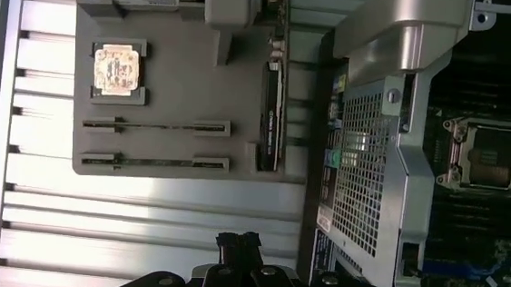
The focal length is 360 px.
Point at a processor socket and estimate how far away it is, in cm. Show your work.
Location: (479, 161)
Edge pixels: (473, 118), (473, 188)
Size in the image = 188 - 118 = 70 px
Real size ≈ 7.0 cm
Distance from the camera = focal length · real size / size in the image = 360 · 7.0 / 70 = 36.0 cm
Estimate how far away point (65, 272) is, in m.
0.373
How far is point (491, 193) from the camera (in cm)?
35.6
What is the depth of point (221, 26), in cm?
23.2
